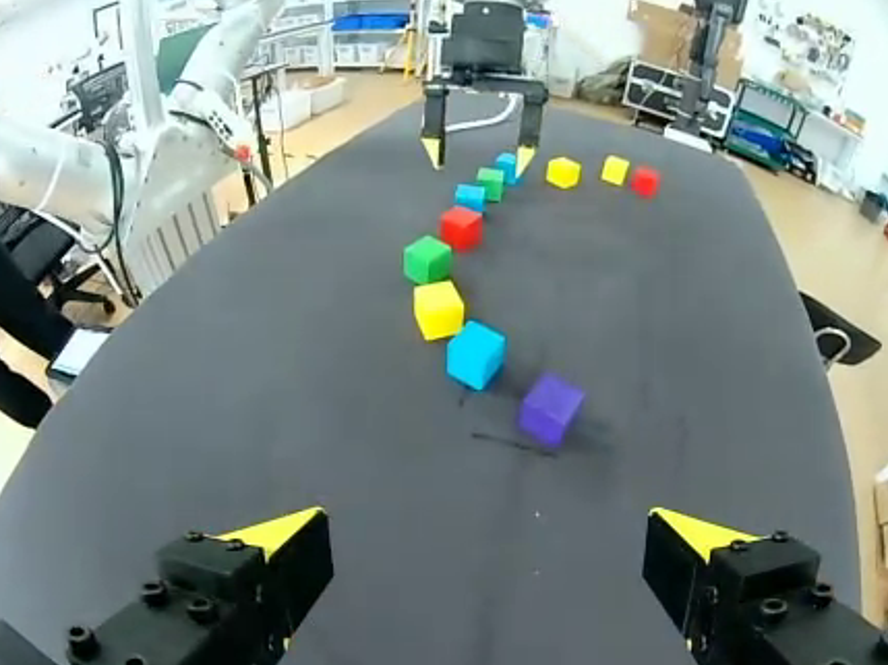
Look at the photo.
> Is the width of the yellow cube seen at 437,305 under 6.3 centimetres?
Yep
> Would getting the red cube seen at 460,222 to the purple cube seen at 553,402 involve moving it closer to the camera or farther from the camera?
closer
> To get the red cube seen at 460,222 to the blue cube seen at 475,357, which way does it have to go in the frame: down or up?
down
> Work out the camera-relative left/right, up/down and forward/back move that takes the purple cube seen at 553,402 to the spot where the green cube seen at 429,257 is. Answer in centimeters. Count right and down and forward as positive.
-9.4, -11.4, +9.0
